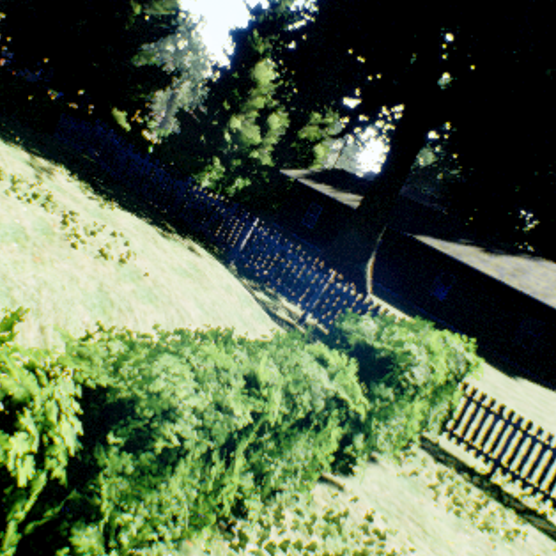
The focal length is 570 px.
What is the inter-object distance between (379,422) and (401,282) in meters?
25.9

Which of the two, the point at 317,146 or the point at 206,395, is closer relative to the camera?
the point at 206,395

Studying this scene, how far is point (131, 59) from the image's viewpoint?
1579 inches

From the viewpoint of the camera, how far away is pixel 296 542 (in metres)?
6.52

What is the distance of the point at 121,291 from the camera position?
819 cm

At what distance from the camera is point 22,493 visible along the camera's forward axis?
11.7 feet

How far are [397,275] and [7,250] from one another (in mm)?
28795

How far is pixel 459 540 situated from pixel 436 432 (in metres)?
2.62

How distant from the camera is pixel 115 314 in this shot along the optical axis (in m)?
7.67

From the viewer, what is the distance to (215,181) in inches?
1578

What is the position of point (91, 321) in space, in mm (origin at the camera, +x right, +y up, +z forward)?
(-2377, -505, 7241)

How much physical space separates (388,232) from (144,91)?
1816 centimetres

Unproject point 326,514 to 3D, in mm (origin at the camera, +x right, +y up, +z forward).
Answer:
(581, -2826, 7388)

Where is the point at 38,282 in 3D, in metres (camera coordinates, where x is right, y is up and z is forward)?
(-2.96, -0.02, 6.94)

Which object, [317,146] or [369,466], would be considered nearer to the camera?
[369,466]

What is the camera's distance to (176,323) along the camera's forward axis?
878 centimetres

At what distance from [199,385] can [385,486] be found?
5.61 m

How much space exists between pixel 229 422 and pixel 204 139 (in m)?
35.9

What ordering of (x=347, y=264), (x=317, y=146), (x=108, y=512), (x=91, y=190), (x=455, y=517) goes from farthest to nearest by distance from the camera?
(x=317, y=146) → (x=347, y=264) → (x=91, y=190) → (x=455, y=517) → (x=108, y=512)

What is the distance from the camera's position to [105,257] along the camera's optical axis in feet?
28.1

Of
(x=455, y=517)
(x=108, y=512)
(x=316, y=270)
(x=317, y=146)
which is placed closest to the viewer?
(x=108, y=512)

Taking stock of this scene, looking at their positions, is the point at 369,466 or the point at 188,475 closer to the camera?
the point at 188,475

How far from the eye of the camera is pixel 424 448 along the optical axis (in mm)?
11596
